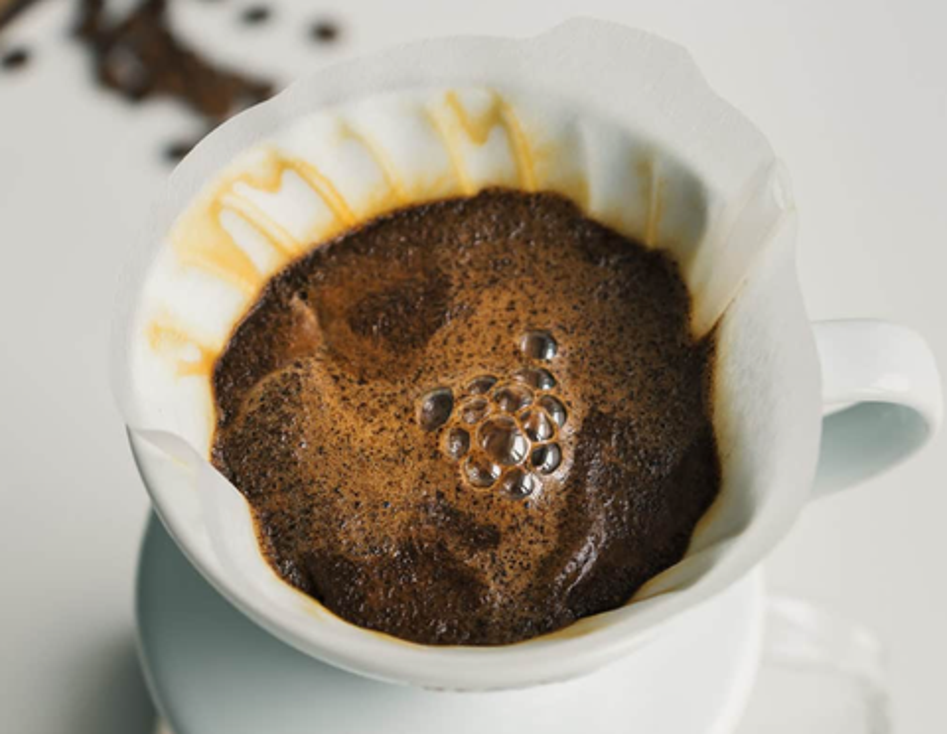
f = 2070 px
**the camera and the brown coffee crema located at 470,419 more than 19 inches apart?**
no

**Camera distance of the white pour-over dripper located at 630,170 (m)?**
0.361 meters

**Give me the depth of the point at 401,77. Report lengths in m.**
0.361 meters

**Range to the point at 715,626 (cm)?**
37.3 centimeters

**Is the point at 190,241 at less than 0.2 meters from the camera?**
no

